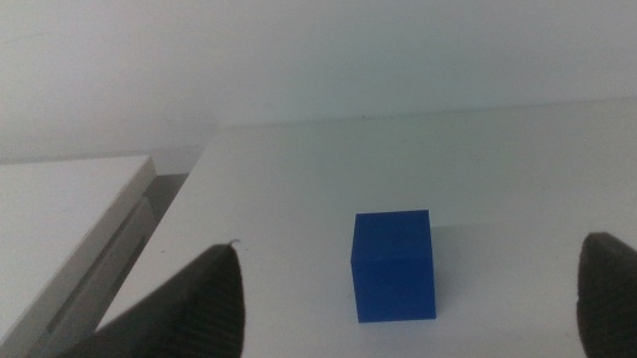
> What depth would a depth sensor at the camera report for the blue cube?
~34.5 cm.
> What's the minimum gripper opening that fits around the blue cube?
~4.9 cm.
